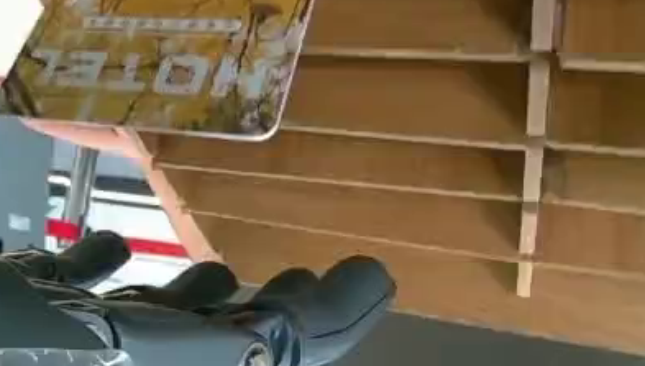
1. Let me know the depth of the hotel card located at column 161, row 48. No need to be exact.
5 inches
2. Can you tell if the spot at pixel column 5, row 201 is more than 23 inches away from the camera? Reply YES or NO.
YES
3. Let me know the depth of the spot at pixel column 274, row 197. No need to be exact.
8 inches
